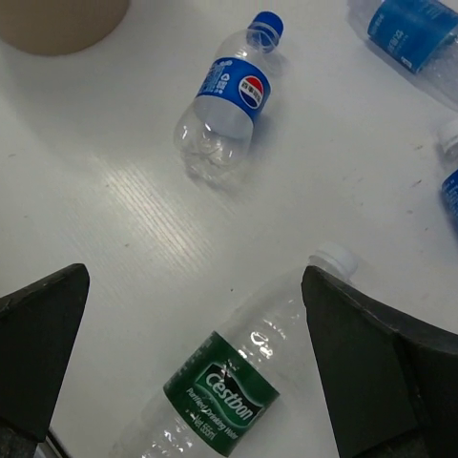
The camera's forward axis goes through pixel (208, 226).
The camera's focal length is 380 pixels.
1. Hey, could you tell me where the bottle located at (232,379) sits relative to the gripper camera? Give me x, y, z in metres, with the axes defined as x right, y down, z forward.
(0.016, 0.098, 0.239)
